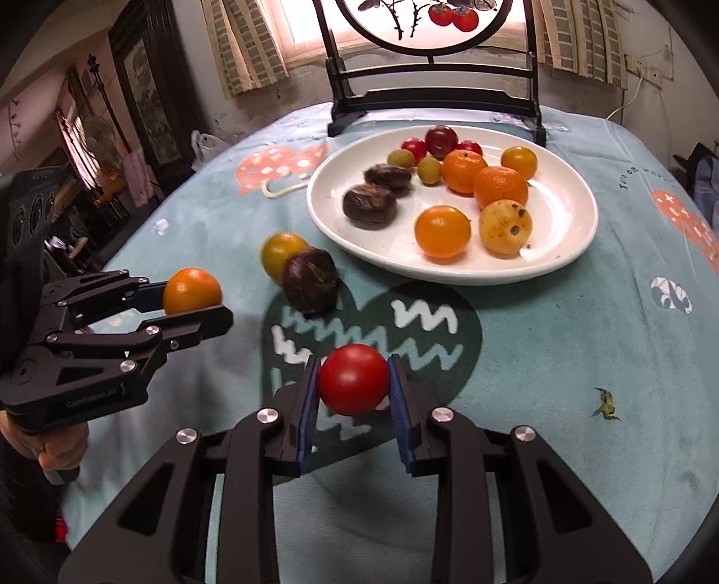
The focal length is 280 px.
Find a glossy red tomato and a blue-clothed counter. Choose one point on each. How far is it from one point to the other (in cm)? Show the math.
Glossy red tomato: pixel (354, 378), depth ≈ 10.2 cm
Blue-clothed counter: pixel (562, 360), depth ≈ 12.1 cm
Offset across the image ≈ 11.8 cm
Depth offset = 12.1 - 10.2 = 1.9 cm
Straight-line distance = sqrt(offset across the image^2 + depth offset^2) = sqrt(11.8^2 + 1.9^2) = 12.0 cm
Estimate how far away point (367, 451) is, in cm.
12.2
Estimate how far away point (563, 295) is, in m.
0.15
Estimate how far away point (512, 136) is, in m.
0.24
